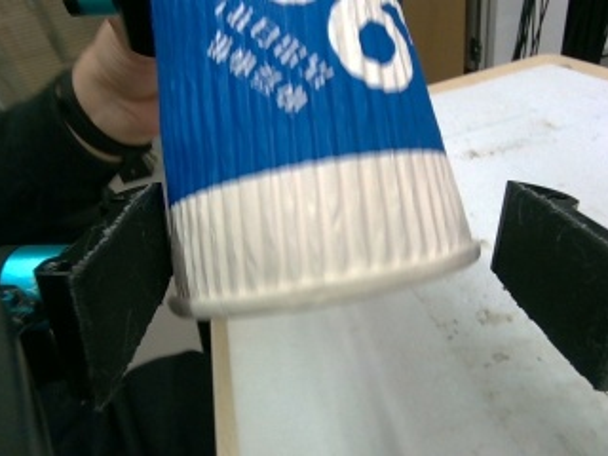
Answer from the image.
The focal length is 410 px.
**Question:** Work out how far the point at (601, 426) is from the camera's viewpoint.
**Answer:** around 20.7 centimetres

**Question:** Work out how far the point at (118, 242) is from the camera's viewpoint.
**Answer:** around 7.8 centimetres

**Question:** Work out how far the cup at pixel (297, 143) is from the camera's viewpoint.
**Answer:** around 8.4 centimetres

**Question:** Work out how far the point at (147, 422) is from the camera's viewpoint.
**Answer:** around 36.6 centimetres

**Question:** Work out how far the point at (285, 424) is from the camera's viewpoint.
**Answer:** around 24.1 centimetres

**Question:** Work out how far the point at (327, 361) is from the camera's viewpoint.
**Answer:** around 26.9 centimetres

